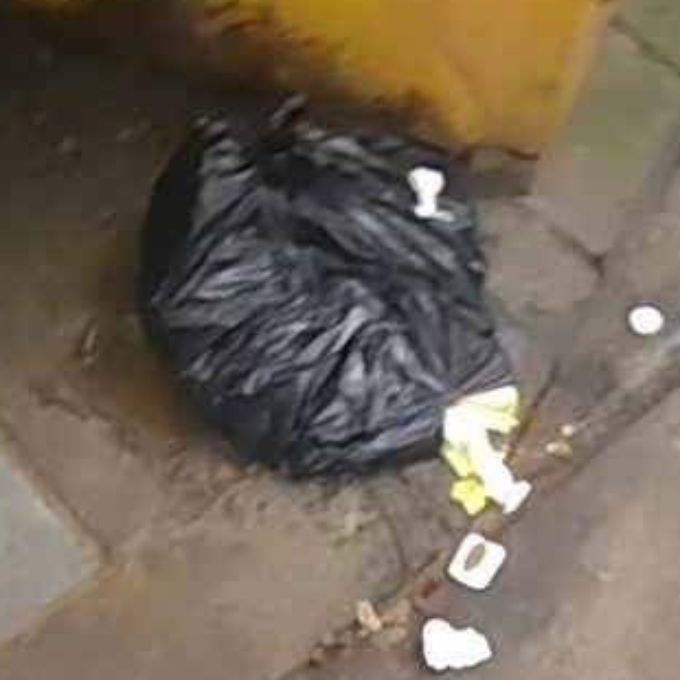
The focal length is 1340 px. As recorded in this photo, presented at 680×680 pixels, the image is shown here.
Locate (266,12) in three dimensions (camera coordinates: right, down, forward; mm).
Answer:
(-83, -369, 1523)

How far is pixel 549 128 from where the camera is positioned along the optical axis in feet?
4.90

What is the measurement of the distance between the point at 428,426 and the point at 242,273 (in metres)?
0.25

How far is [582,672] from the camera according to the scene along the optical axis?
131.8cm

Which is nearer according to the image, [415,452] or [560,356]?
[415,452]

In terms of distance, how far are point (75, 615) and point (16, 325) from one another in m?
0.36

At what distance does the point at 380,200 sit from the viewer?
1.40 meters

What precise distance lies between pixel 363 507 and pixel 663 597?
31.9 centimetres

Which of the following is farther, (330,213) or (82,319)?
(82,319)

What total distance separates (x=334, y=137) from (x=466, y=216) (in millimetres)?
196

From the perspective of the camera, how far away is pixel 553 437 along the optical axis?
1490 mm

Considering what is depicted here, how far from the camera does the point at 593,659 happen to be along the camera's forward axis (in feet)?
4.35

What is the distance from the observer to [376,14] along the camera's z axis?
4.826ft

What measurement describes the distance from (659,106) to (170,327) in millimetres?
700

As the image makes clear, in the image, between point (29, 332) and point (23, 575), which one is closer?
point (23, 575)

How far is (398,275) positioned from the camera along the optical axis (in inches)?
54.91

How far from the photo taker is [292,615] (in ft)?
4.31

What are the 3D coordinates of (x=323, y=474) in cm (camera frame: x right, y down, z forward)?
(-1.7, 13.8, 136.3)

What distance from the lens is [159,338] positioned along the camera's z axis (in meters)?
1.39

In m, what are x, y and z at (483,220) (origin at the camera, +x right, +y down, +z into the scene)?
(0.163, -0.135, 1.528)

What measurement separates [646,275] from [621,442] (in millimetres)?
270
